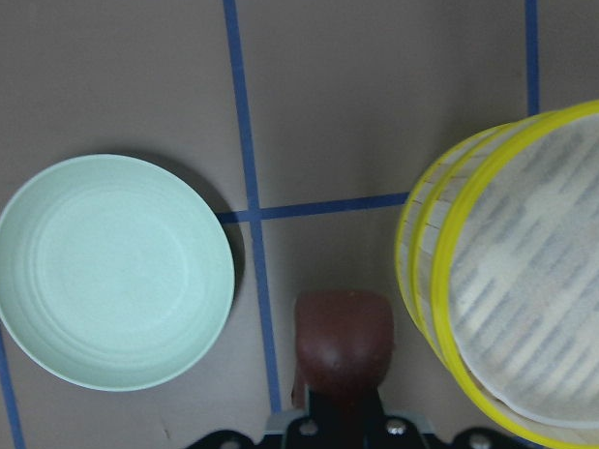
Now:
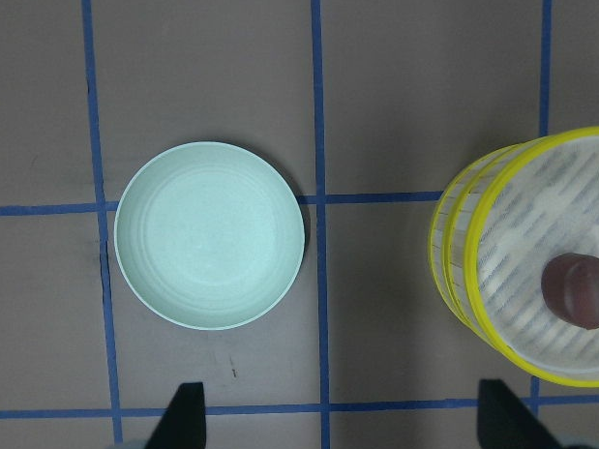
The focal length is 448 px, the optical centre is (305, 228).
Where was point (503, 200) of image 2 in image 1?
[484, 207]
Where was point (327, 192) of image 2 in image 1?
[262, 205]
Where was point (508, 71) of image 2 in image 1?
[483, 29]
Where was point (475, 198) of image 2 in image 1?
[444, 209]
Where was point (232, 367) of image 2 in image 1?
[166, 428]
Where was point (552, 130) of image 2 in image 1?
[544, 102]
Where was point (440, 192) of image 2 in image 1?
[406, 193]
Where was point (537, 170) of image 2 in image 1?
[527, 162]
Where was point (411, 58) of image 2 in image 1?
[355, 22]
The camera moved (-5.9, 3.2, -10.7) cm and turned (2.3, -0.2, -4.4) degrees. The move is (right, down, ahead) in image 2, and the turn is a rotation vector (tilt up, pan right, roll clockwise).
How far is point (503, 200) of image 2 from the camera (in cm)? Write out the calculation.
Same point in image 1: (484, 207)
Lens distortion: small
With the camera's turn undone = (484, 207) rotated by (-2.3, 0.2, 4.4) degrees = (486, 239)
Disparity in y = 239 - 200 = 39 px
Pixels from centre = 239 - 228 = 11 px
Depth = (focal length * move down - pixels from centre * move ahead) / disparity = (448 * 3.2 - 11 * (-10.7)) / 39 = (1433.6 - (-117.7)) / 39 = 1551.3 / 39 = 39.8 cm
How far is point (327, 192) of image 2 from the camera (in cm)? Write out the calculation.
Same point in image 1: (262, 205)
Lens distortion: small
With the camera's turn undone = (262, 205) rotated by (-2.3, 0.2, 4.4) degrees = (265, 220)
Disparity in x = 265 - 327 = -62 px
Pixels from centre = 265 - 305 = -40 px
Depth = (focal length * move right - pixels from centre * move ahead) / disparity = (448 * (-5.9) - (-40) * (-10.7)) / (-62) = (-2643.2 - 428) / (-62) = -3071.2 / (-62) = 49.5 cm
